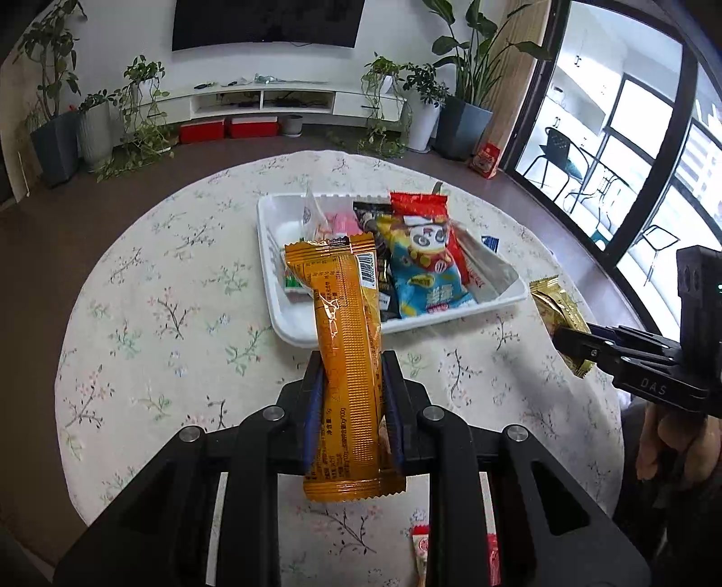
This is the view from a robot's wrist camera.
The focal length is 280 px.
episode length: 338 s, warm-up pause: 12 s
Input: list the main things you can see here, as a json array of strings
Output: ["orange packet", "white tray", "snack bags", "gold packet", "table", "floral tablecloth", "grippers", "potted plants", "tv", "tv stand", "glass door", "chairs"]
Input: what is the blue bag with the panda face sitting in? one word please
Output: tray
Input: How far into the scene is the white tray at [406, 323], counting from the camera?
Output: 8.3 inches
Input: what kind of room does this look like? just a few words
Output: a living room
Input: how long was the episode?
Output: 338 s
